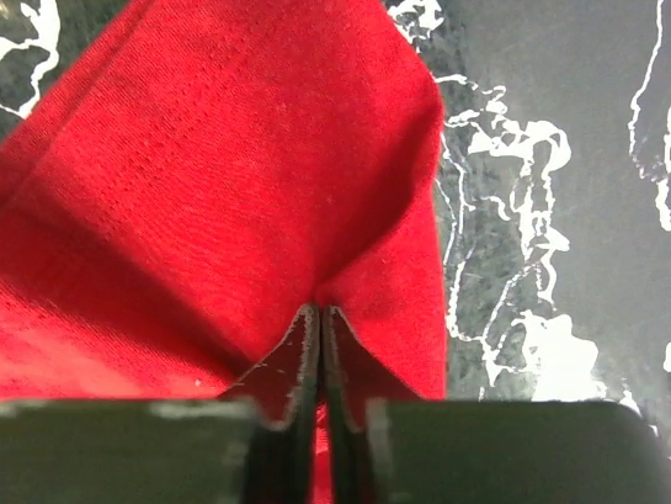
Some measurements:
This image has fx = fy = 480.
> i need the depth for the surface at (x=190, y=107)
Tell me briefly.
12.2 cm from the camera.
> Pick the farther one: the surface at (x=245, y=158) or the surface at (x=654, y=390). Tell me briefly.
Looks like the surface at (x=654, y=390).
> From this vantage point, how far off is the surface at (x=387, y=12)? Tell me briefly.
Around 12.2 cm.
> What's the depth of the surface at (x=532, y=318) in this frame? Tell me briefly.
Depth: 16.6 cm.
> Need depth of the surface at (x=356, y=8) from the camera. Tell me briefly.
Looks like 11.9 cm.
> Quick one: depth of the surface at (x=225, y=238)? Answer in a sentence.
It's roughly 13.6 cm from the lens.
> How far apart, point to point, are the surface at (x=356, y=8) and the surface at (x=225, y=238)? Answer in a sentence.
It's about 6.9 cm.
